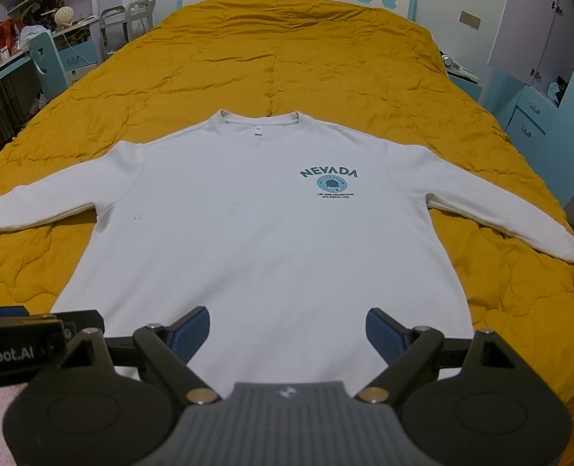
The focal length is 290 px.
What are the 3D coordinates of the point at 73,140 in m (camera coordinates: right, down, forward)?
(-0.511, -0.228, 0.540)

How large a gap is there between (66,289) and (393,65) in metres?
1.386

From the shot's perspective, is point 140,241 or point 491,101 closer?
point 140,241

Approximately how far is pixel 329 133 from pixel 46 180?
606 millimetres

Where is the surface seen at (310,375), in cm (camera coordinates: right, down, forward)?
(2.2, 13.8, 26.0)

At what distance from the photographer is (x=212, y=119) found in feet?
1.953

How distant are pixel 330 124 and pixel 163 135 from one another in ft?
1.211

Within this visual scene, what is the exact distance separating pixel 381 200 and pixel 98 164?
541 mm

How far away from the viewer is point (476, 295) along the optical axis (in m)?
0.334

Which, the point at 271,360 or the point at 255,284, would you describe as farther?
the point at 255,284

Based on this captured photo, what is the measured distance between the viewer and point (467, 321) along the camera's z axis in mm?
296

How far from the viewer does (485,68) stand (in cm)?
168.8

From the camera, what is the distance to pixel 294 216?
42.4 cm

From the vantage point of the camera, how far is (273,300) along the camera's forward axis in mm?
319

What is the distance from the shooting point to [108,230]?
1.263 feet

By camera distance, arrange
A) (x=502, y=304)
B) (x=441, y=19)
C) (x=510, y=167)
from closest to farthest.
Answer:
(x=502, y=304)
(x=510, y=167)
(x=441, y=19)

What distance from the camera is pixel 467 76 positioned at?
1.546 m

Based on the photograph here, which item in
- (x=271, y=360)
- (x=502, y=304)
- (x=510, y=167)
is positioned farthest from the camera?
(x=510, y=167)

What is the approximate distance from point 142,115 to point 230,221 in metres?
0.462

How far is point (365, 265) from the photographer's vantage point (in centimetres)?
36.2

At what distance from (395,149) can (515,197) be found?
291 millimetres

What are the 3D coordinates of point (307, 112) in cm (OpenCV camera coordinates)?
(5.0, -29.3, 66.7)
